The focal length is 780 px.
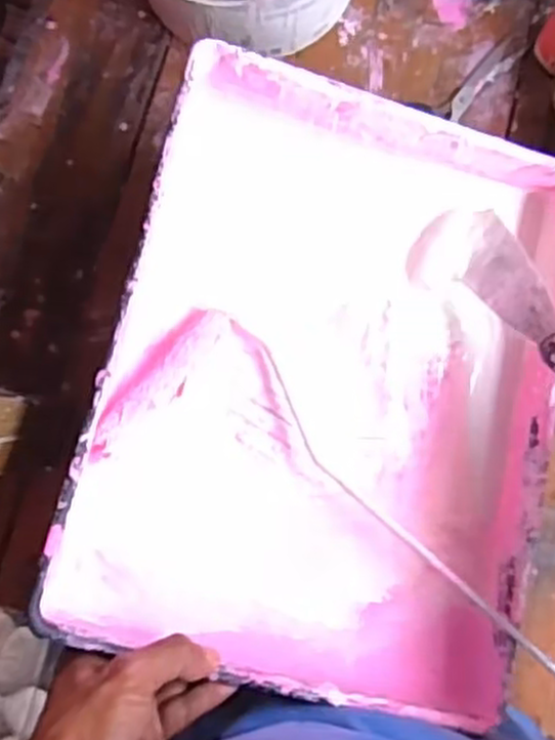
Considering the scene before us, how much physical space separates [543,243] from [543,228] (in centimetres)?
1.5

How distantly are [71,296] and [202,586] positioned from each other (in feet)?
0.786

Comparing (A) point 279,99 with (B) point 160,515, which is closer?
(B) point 160,515

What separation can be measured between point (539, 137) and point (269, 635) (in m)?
0.408

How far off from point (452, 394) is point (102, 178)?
30.5cm

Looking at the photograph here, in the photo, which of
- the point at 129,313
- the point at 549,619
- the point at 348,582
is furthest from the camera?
the point at 549,619

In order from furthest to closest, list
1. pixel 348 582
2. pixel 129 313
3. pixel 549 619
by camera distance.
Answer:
pixel 549 619, pixel 348 582, pixel 129 313

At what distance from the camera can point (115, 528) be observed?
1.461 ft

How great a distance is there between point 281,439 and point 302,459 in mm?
18

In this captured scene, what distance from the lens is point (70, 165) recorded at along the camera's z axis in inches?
23.20

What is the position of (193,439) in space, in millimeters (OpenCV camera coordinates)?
(-49, 39, 462)

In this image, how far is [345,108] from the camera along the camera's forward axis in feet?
1.629

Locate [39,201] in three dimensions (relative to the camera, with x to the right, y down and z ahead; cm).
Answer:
(-18.3, -12.9, 58.9)

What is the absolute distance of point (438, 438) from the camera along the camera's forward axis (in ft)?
1.695

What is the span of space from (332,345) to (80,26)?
334mm

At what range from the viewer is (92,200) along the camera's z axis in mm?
587

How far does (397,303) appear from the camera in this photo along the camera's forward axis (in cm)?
52.4

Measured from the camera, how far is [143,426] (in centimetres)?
44.8

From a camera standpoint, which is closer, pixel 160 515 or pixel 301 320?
pixel 160 515

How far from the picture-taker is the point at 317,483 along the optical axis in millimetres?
486

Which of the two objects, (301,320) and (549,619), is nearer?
(301,320)

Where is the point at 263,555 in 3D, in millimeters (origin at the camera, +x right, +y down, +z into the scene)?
(-8, 105, 471)

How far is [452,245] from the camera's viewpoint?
526 millimetres
